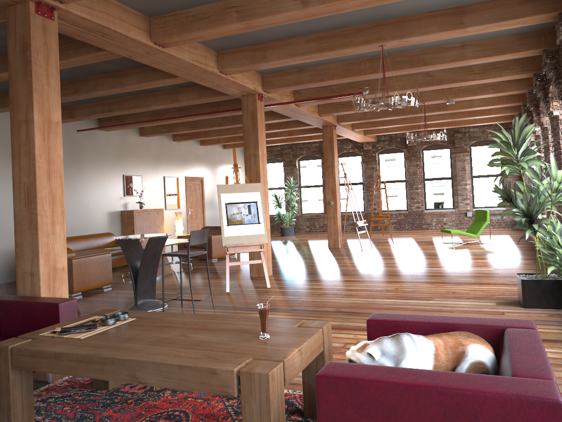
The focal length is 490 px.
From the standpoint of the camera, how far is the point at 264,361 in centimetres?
224

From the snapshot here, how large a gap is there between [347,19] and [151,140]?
860 cm

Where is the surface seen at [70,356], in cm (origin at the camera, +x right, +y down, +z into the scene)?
(-110, 88, 253)

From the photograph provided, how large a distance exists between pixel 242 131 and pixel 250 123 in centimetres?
505

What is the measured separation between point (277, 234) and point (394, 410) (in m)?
16.0

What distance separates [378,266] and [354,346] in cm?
663

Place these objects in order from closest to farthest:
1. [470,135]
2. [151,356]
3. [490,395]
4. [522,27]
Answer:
1. [490,395]
2. [151,356]
3. [522,27]
4. [470,135]

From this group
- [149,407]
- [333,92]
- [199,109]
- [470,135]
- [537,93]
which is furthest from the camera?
[470,135]

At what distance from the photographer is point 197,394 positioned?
10.7ft

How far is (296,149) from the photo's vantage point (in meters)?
17.8

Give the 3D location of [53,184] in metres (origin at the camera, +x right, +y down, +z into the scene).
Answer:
(-1.99, -0.04, 4.24)

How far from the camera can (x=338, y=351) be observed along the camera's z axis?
406 cm

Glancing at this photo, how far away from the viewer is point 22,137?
13.6 feet

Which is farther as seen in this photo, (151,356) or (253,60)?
(253,60)

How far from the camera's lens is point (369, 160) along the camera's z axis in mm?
16728

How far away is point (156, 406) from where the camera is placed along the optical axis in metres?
3.09

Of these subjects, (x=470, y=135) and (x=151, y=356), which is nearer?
(x=151, y=356)

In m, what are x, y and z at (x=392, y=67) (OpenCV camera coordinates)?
(1.67, -1.82, 7.29)

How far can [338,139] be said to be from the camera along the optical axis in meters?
17.1

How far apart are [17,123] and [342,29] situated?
152 inches

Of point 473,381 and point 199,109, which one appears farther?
point 199,109

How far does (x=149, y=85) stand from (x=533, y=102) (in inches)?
276

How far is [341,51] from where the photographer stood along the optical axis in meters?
6.15
